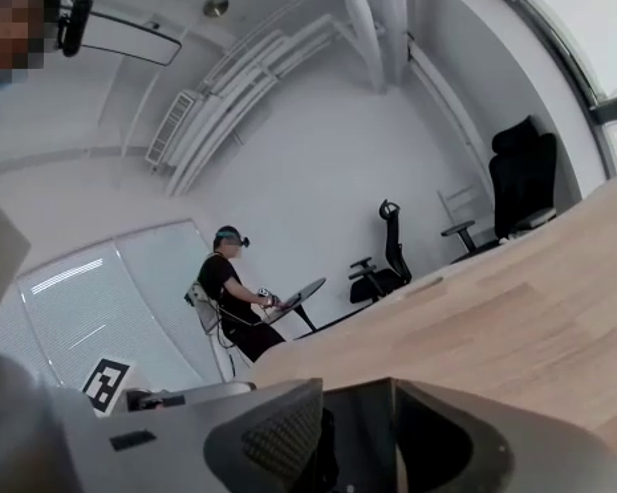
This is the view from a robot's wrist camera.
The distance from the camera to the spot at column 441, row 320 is 28 cm.
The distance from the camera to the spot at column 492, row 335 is 17 cm.
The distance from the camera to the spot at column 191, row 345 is 197 cm.
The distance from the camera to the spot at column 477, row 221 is 156 cm.
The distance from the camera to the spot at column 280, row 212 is 249 cm.
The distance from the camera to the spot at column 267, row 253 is 267 cm.
